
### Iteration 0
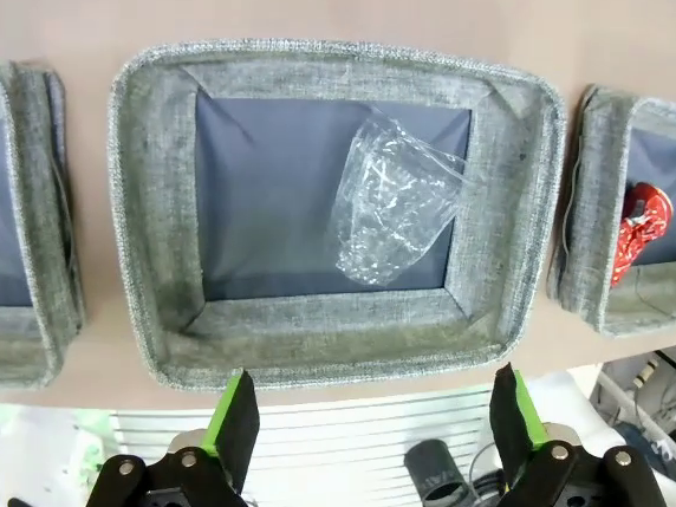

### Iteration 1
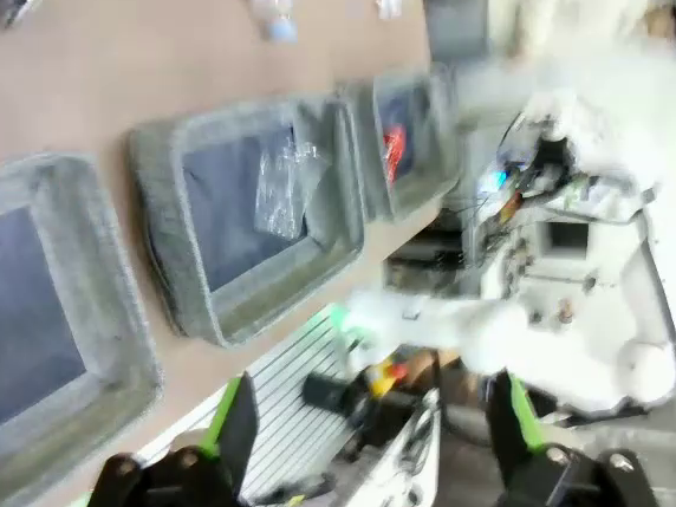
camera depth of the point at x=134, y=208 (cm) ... 38.0
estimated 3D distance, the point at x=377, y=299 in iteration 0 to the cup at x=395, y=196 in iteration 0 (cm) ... 9.0
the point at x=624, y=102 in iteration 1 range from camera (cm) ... 254.5
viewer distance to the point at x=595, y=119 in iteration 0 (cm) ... 30.9
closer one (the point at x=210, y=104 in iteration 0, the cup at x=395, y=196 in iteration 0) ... point at x=210, y=104 in iteration 0
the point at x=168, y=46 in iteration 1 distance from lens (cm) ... 38.4
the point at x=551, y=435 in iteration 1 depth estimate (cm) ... 9.8
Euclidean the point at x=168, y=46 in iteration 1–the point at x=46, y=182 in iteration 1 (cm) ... 19.2
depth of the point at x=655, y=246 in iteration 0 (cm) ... 40.9
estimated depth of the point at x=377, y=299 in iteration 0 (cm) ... 36.1
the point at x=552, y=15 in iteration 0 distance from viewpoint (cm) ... 29.9
